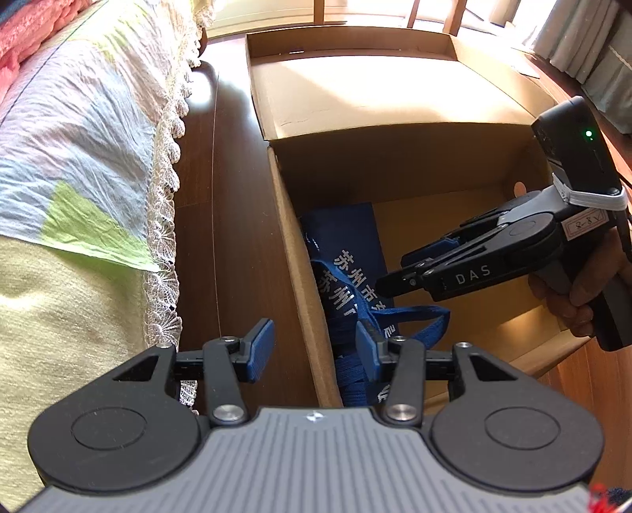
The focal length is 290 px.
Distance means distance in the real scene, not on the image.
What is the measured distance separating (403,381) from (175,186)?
35.8 centimetres

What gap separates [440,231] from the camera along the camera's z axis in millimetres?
318

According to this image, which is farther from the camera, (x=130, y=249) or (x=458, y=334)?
(x=458, y=334)

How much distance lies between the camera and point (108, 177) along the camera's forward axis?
197mm

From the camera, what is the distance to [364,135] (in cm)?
22.7

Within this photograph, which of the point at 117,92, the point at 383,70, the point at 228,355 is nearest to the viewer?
the point at 228,355

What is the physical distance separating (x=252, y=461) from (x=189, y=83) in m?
0.568

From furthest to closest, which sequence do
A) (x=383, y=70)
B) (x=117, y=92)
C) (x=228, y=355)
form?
(x=383, y=70)
(x=117, y=92)
(x=228, y=355)

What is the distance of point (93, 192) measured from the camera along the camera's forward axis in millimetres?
173

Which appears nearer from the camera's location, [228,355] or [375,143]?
[228,355]

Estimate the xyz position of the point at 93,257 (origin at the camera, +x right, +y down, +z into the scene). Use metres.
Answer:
(-0.156, -0.001, 0.161)

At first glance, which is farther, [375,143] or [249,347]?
[375,143]

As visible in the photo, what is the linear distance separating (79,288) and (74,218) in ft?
0.163

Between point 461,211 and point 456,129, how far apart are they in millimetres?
122

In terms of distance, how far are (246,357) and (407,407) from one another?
57 millimetres

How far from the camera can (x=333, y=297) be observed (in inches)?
8.71

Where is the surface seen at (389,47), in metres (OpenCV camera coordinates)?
(0.105, -0.309, 0.339)

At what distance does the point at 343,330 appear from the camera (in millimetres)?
217

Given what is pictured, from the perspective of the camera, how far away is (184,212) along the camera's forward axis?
0.516 meters

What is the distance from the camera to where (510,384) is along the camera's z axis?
0.211 feet

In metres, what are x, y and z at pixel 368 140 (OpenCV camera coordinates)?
(0.043, -0.101, 0.233)

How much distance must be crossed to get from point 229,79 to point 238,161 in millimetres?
337

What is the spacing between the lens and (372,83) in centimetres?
26.9
